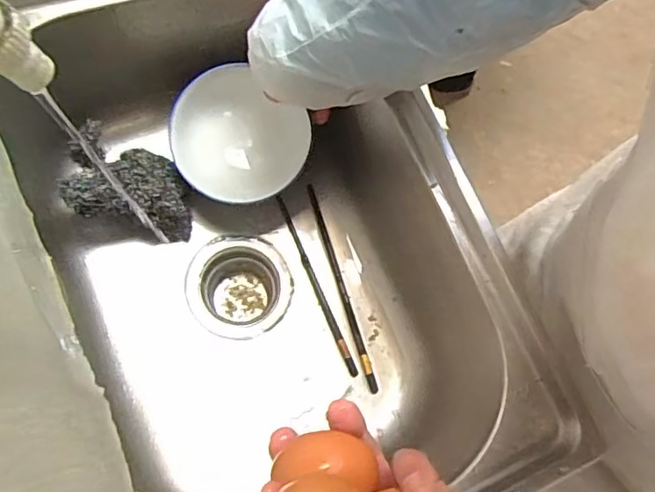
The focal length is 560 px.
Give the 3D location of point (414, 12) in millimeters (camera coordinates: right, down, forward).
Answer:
(55, -146, 349)

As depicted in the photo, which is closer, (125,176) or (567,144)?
(125,176)

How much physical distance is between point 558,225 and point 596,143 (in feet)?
3.115

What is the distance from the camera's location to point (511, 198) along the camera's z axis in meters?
1.380

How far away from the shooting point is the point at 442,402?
0.546 meters

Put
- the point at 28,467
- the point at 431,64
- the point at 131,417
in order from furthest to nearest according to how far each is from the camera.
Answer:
the point at 131,417
the point at 431,64
the point at 28,467

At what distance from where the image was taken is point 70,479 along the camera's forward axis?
0.306 metres

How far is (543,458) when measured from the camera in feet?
1.362

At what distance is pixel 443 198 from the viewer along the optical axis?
18.78 inches

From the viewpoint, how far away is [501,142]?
4.461ft

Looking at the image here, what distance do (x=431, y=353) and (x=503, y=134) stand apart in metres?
0.921

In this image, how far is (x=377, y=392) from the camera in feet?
1.904

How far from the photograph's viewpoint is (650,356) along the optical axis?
0.243 metres

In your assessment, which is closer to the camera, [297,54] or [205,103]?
[297,54]

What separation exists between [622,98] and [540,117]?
20.8 cm

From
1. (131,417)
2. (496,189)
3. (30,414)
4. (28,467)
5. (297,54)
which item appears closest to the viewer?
(28,467)

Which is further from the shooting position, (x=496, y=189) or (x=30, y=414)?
(x=496, y=189)

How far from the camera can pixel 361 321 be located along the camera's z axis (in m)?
0.602

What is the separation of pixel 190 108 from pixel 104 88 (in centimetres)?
8.4

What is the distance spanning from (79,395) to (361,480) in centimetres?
19.7

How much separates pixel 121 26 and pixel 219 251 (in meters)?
0.239

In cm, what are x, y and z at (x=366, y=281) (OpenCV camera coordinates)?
(4.3, 3.9, 61.7)

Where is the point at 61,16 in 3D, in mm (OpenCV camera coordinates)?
(-219, -189, 458)
